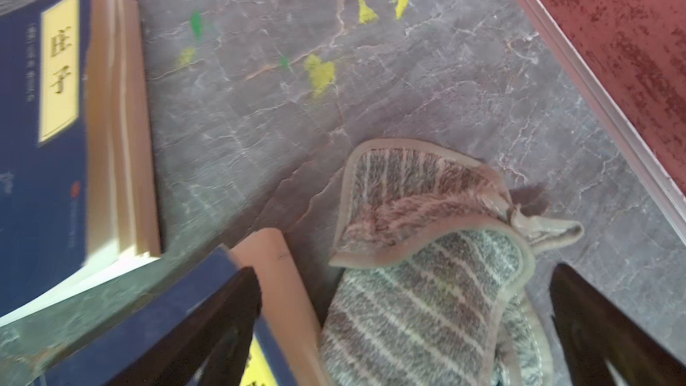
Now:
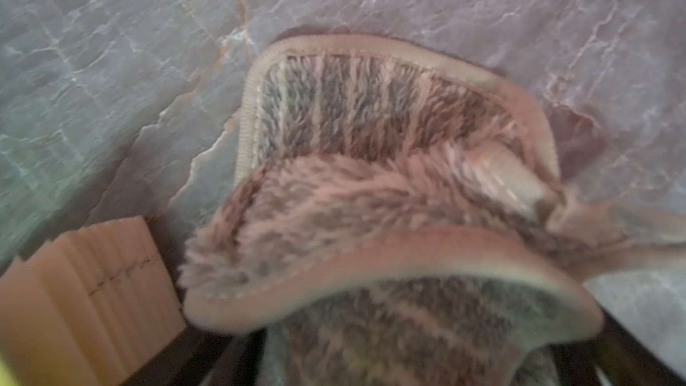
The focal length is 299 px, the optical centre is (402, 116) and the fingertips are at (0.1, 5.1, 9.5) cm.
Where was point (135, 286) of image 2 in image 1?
[285, 267]
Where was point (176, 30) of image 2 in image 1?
[304, 127]
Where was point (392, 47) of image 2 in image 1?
[424, 145]
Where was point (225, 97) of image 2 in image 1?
[330, 164]
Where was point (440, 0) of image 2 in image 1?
[444, 115]
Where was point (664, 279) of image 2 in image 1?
[568, 261]
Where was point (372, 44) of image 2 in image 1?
[413, 143]
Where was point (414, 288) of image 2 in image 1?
[460, 251]
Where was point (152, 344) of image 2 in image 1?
[298, 296]
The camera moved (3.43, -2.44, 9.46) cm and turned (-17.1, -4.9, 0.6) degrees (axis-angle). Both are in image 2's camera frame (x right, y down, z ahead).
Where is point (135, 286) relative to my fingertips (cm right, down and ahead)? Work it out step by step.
Match in image 1: (285, 267)
Lens distortion: small
Corrected for the turn = (285, 267) rotated by (17.1, 4.9, -0.6) degrees = (324, 165)
Parallax in x = 324 - 135 = 189 px
Pixels from centre = 324 - 402 = -78 px
Depth = (focal length * move right - pixels from centre * move ahead) / parallax = (299 * 3.43 - (-78) * 9.46) / 189 = (1025.57 - (-737.88)) / 189 = 1763.45 / 189 = 9.3 cm
Right of the camera ≈ -8.3 cm
Down from the camera ≈ 5.0 cm
Offset = (right, down, depth) - fingertips = (-8.3, 5.0, 9.3) - (0.1, 5.1, 9.5) = (-8.4, -0.1, -0.2) cm
Between the fingers? no
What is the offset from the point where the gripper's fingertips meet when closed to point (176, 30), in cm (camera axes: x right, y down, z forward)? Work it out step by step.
Match in image 1: (304, 127)
Lens distortion: small
Corrected for the turn = (304, 127) rotated by (17.1, 4.9, -0.6) degrees = (329, 38)
Parallax in x = 329 - 176 = 153 px
Pixels from centre = 329 - 402 = -73 px
Depth = (focal length * move right - pixels from centre * move ahead) / parallax = (299 * 3.43 - (-73) * 9.46) / 153 = (1025.57 - (-690.58)) / 153 = 1716.15 / 153 = 11.2 cm
Right of the camera ≈ -8.5 cm
Down from the camera ≈ -3.0 cm
Offset = (right, down, depth) - fingertips = (-8.5, -3.0, 11.2) - (0.1, 5.1, 9.5) = (-8.6, -8.1, 1.7) cm
Between the fingers? no
